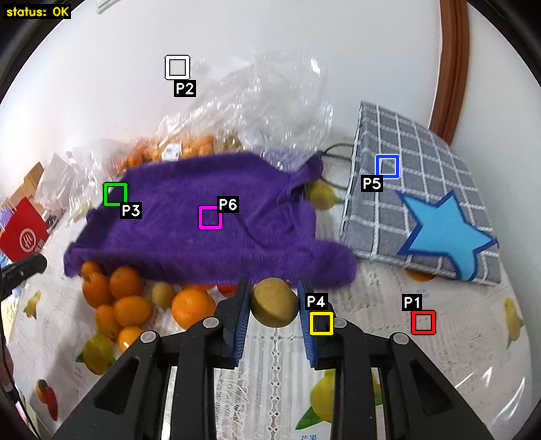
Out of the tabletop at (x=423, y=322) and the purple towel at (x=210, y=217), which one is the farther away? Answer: purple towel
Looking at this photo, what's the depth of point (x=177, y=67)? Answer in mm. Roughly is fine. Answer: 328
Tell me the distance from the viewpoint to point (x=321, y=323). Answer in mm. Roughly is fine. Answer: 74
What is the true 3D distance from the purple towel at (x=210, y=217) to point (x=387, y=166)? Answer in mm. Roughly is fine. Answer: 261
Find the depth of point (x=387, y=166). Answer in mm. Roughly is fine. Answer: 266
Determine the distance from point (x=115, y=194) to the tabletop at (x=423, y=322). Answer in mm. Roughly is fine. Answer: 472
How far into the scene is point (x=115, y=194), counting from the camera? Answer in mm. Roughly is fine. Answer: 289
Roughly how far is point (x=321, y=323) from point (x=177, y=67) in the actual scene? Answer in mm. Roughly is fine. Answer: 536
